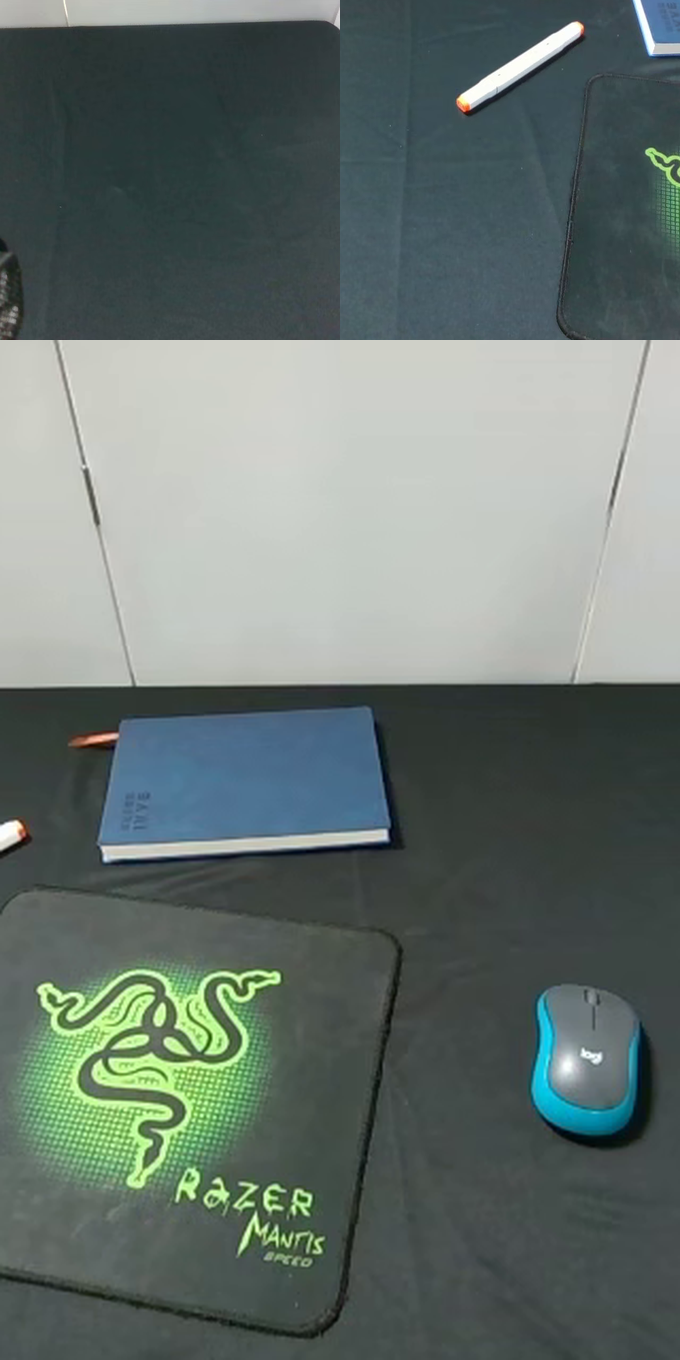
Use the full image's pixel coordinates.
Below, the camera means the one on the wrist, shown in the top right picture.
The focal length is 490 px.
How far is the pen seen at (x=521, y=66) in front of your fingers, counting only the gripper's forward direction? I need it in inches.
Approximately 13.6 inches.
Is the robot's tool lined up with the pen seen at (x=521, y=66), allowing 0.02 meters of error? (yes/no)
No.
